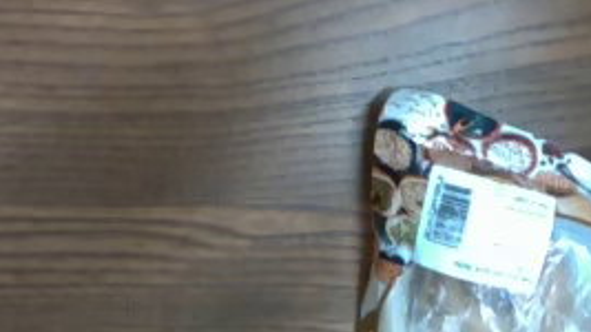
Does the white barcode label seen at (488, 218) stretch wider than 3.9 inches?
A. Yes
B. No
B
